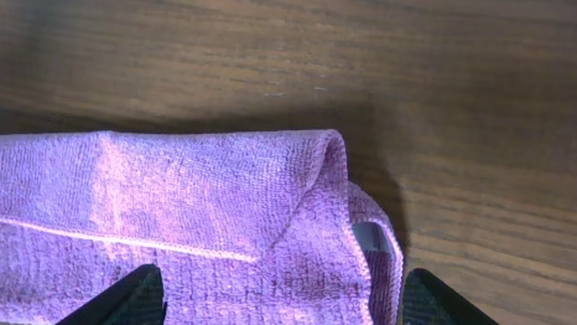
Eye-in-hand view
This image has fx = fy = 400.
Seen from the camera, the spot at pixel (x=81, y=67) lies at a depth of 24.2 cm.
Seen from the camera, the spot at pixel (x=276, y=199) lies at a depth of 17.0 cm.
Seen from the camera, the spot at pixel (x=479, y=86) lies at a depth of 18.9 cm.
